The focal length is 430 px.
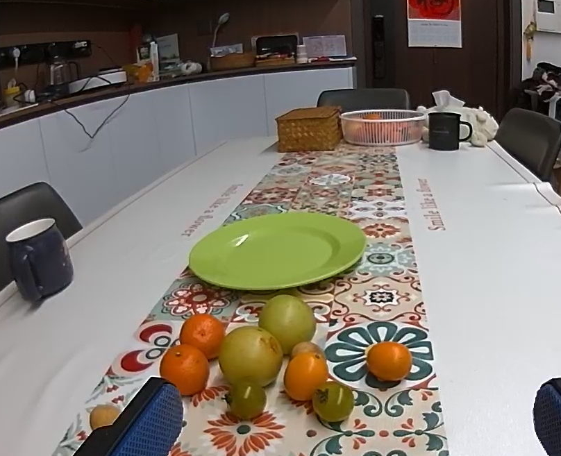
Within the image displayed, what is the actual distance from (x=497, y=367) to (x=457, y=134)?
2.842 ft

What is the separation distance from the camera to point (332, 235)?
555 millimetres

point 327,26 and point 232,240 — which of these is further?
point 327,26

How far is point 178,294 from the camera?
1.574 ft

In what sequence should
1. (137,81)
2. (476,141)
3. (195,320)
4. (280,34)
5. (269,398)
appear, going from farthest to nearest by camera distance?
(280,34) → (137,81) → (476,141) → (195,320) → (269,398)

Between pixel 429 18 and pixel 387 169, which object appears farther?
pixel 429 18

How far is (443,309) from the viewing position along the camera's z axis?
387 millimetres

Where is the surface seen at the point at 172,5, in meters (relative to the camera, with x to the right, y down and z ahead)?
(-0.722, -1.370, 2.361)

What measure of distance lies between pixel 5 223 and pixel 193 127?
1.731m

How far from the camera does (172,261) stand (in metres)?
0.571

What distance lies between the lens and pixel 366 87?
2369 millimetres

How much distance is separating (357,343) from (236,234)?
0.921 feet

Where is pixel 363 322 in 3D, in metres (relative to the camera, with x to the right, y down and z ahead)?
(0.076, 0.088, 0.386)

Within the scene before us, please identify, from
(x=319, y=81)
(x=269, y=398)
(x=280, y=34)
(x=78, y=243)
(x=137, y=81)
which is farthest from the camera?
(x=280, y=34)

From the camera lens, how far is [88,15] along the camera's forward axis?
6.233 feet

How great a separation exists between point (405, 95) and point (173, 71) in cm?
131.3

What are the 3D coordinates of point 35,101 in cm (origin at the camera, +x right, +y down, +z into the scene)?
(-99.2, -50.2, 145.4)

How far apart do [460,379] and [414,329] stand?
0.076 m

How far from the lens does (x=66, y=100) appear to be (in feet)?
4.291

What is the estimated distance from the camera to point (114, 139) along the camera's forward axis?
5.252 ft

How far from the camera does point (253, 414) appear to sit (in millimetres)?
282

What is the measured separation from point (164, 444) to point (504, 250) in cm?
49.8

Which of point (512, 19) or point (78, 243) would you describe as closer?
point (78, 243)
